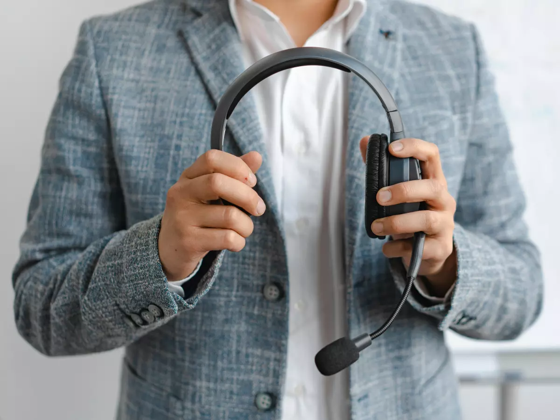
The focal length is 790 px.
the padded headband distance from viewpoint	0.689 metres
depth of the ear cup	0.692 metres
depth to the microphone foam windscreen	0.677 metres
